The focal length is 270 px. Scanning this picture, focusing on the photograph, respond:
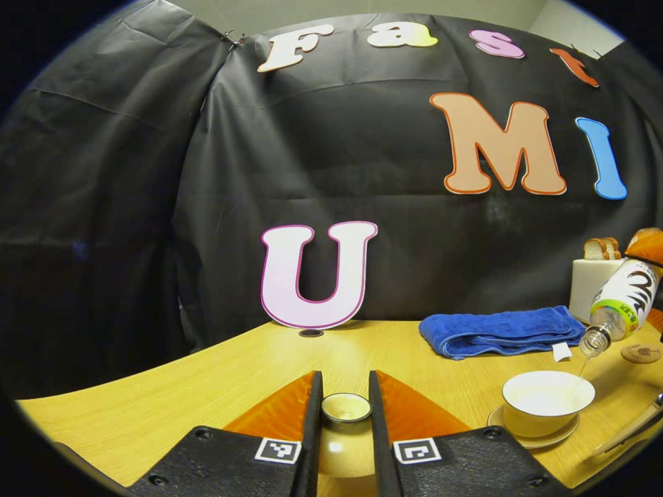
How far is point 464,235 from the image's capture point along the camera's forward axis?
21.16 inches

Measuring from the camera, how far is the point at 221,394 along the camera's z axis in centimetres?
24.2

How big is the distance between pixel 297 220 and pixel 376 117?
1.257 ft

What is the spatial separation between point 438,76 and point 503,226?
1.707ft

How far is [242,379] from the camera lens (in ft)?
0.95

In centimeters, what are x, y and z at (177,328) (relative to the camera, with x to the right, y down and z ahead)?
(-52.9, 29.8, 74.0)

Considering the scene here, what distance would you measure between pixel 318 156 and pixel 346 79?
0.30 m

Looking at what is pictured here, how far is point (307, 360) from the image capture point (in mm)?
374

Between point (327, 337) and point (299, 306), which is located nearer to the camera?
point (327, 337)

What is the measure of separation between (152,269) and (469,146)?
0.98 m

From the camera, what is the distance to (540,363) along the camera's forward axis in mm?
254

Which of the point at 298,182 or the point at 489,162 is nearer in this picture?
the point at 489,162

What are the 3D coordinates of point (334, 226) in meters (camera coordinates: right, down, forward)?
(0.008, -0.062, 0.647)

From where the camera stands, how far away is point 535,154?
464 mm

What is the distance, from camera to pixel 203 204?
74.3cm

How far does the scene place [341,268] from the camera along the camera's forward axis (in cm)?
62.6

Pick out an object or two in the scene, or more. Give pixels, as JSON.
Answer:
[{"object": "teacup lid", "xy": [346, 407]}]

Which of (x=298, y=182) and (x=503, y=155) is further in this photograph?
(x=298, y=182)
